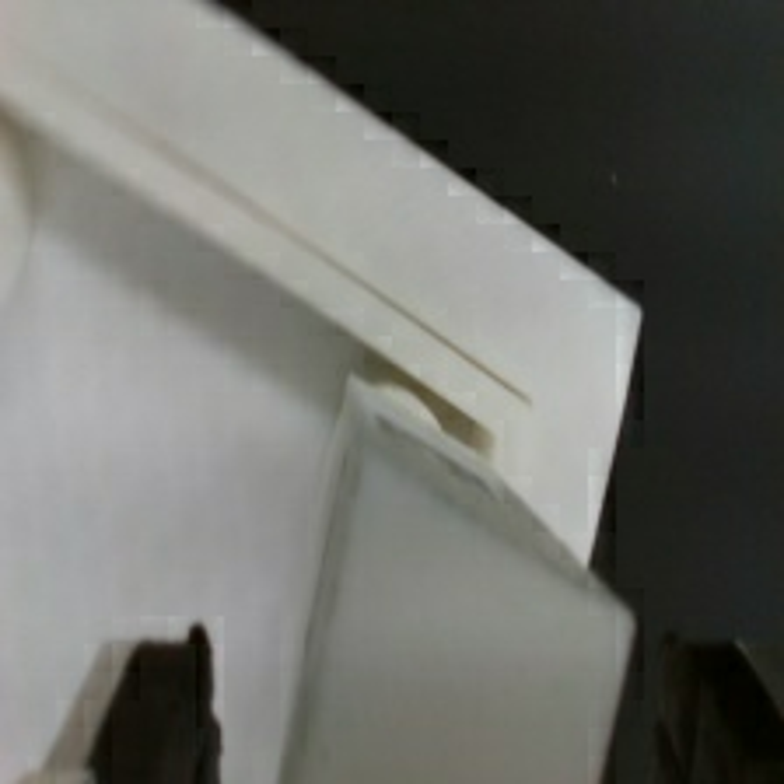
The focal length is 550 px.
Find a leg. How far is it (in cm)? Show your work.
Location: (456, 596)
Opposite edges: (319, 584), (632, 639)
Size in the image = sqrt((632 - 319)**2 + (639 - 584)**2) = 318 px
True size ~ 3.4 cm
Depth = focal length * true size / size in the image = 550 * 3.4 / 318 = 5.9 cm
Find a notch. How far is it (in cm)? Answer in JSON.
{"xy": [449, 404], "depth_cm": 12.8}
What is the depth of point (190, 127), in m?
0.12
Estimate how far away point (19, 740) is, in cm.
14.7
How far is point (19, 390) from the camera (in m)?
0.14
